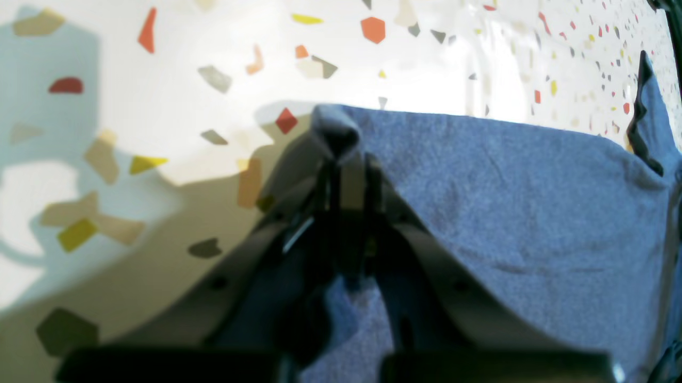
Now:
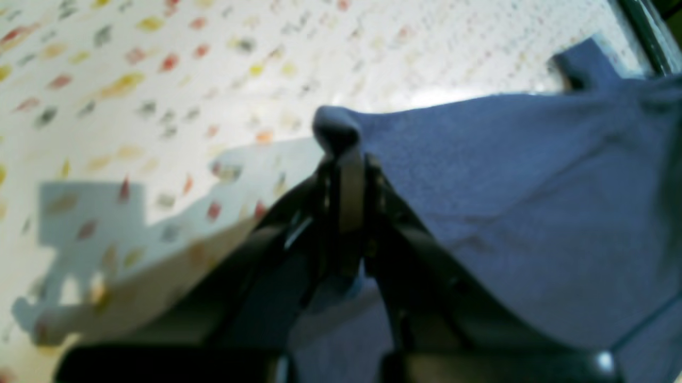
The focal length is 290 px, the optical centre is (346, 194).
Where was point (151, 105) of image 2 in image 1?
out of view
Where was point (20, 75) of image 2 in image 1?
out of view
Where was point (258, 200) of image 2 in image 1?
[380, 93]
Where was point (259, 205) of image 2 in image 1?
[379, 102]
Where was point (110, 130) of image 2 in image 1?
out of view
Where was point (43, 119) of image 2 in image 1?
out of view
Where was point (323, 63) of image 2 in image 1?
out of view
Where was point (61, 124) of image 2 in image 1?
out of view
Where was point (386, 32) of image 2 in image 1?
out of view
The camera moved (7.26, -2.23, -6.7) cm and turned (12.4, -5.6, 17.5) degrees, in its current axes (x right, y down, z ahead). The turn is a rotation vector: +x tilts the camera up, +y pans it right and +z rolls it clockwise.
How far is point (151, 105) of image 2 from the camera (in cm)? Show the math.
Same point in image 1: out of view, so can't triangulate
Depth by eye ~ 18.4 cm
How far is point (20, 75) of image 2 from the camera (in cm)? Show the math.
Same point in image 1: out of view, so can't triangulate
Depth by eye ~ 16.5 cm
